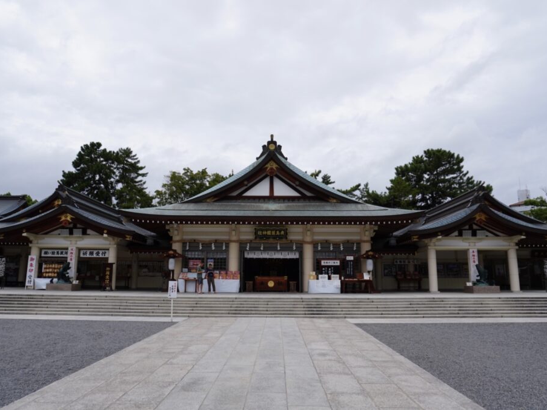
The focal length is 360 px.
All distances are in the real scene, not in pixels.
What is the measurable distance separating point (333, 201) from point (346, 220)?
322 centimetres

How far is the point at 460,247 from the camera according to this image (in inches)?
884

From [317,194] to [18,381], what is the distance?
20.0 meters

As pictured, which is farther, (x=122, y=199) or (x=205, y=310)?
(x=122, y=199)

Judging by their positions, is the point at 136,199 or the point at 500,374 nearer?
the point at 500,374

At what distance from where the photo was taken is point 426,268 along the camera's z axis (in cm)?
2528

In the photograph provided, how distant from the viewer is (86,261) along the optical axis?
25609mm

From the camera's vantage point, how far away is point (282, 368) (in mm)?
7253

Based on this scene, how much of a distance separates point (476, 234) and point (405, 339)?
14974mm

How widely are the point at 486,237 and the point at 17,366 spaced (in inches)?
946

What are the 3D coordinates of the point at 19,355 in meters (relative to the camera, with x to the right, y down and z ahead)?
(-6.01, 3.56, 8.36)

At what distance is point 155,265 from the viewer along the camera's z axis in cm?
2572

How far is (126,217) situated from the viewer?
69.4ft

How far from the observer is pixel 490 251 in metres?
24.8

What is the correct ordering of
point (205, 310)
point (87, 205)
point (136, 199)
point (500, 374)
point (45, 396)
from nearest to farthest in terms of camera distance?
point (45, 396), point (500, 374), point (205, 310), point (87, 205), point (136, 199)

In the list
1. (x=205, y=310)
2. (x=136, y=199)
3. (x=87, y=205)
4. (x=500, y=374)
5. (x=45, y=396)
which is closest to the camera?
(x=45, y=396)

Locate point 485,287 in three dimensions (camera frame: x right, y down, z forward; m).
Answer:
(12.26, 4.76, 20.77)

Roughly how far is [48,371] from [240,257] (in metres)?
15.7

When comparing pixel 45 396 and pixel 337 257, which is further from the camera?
pixel 337 257

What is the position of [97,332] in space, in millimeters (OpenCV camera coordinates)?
(-5671, 4092, 11389)

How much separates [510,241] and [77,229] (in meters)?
27.3

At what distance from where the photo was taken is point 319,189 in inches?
950

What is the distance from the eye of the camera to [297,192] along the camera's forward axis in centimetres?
2479
